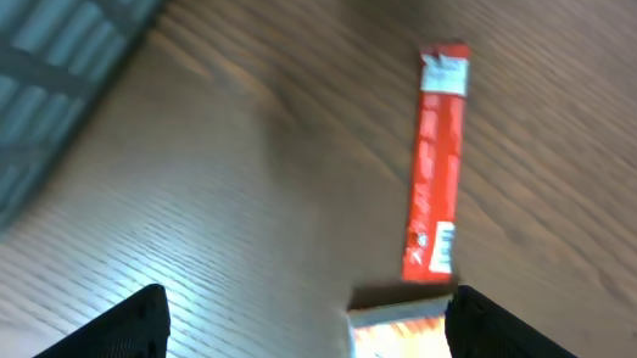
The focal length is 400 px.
How far is the red stick sachet at column 436, row 161 from where the picture was taken in millimetres? No need to be exact. I'd say 257 mm.
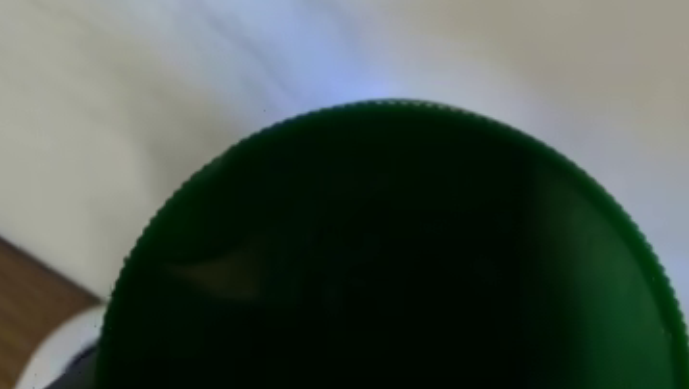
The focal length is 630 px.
How far is the surface at column 647, row 35 from where the picture was taken in millimetres? No need to be exact. I'd say 131 mm.
